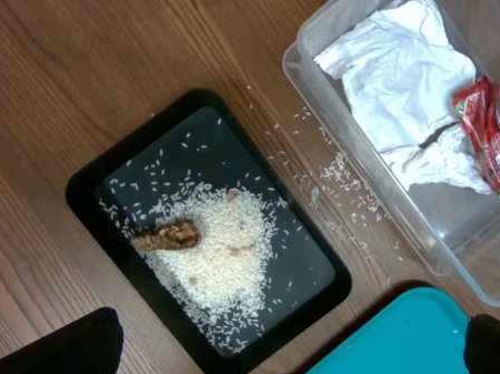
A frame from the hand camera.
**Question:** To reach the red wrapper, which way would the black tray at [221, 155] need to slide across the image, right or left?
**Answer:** right

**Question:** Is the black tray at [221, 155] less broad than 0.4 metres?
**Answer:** Yep.

